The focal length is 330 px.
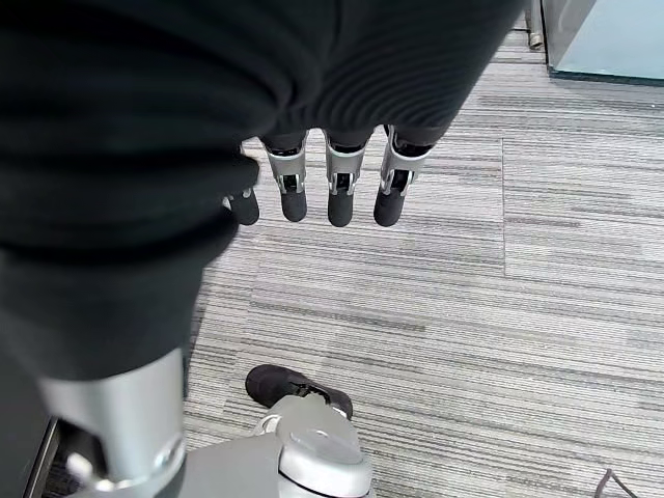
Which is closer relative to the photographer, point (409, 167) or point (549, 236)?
point (409, 167)

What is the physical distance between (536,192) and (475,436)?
45.1 cm

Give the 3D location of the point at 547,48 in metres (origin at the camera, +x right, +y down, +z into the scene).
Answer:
(0.501, -0.468, 0.703)

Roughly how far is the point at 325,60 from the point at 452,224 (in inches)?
24.36

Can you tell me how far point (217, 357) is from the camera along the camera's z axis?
0.617 meters

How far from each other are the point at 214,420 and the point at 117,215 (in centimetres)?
62.1

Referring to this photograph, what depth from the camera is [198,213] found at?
64 mm

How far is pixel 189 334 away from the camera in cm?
7.9

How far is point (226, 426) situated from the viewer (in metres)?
0.576

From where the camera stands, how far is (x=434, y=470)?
504 mm

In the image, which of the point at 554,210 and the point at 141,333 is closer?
the point at 141,333

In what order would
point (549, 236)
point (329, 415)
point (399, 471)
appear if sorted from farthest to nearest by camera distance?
point (549, 236), point (399, 471), point (329, 415)

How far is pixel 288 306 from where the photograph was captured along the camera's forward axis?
625 millimetres

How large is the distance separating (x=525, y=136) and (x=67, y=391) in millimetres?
808

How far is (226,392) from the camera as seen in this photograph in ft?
1.948

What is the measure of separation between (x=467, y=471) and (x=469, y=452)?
2.6 centimetres

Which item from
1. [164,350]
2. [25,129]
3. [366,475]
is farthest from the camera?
[366,475]

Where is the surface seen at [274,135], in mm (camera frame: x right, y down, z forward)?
(-13, -41, 105)

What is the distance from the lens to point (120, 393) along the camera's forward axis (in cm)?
6.8

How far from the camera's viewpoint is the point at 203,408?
0.592m

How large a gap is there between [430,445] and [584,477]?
0.219 meters

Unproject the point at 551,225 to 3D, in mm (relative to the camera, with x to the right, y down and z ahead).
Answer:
(428, -70, 595)

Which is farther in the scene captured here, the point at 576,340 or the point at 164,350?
the point at 576,340
